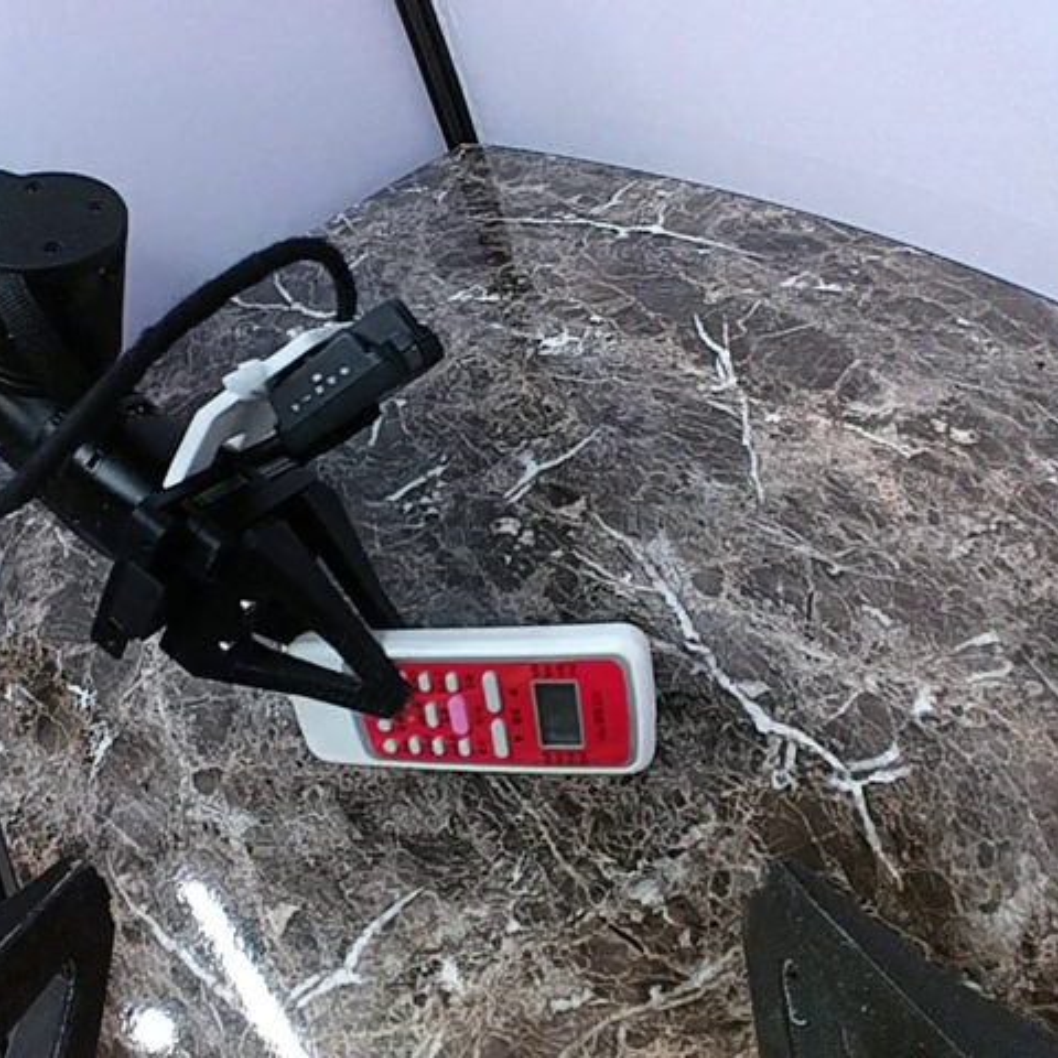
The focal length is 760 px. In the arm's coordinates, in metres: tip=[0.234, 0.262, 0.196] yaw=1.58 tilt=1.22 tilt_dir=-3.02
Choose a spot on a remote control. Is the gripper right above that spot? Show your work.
Remote control: pixel (510, 699)
Where the gripper would land: (589, 1025)
Error right in the picture: about -0.010 m
Error up in the picture: about 0.104 m
Picture right, in the arm's axes = (cos(yaw), sin(yaw)) = (cos(1.58), sin(1.58)) = (-0.009, 1.000)
Picture up, in the arm's axes = (-sin(yaw), cos(yaw)) = (-1.000, -0.009)
Move = error right * picture right + error up * picture up = -0.010 * (-0.009, 1.000) + 0.104 * (-1.000, -0.009) = (-0.104, -0.011) m
New position = tip + move = (0.234, 0.262) + (-0.104, -0.011) = (0.130, 0.251) m
Length of the move = sqrt((-0.104)^2 + (-0.011)^2) = 0.105 m
Lined up (within 0.02 m)? 0.105 >= 0.02, so no
